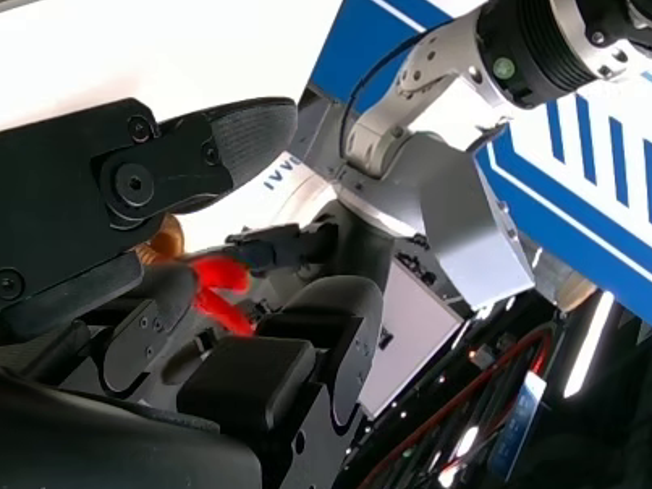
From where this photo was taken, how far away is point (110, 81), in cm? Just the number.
37.9

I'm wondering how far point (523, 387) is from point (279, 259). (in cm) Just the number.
487.3

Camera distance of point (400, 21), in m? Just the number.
1.233

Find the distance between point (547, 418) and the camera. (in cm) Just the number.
479.6

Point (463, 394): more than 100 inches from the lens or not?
yep

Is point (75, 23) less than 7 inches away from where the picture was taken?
nope

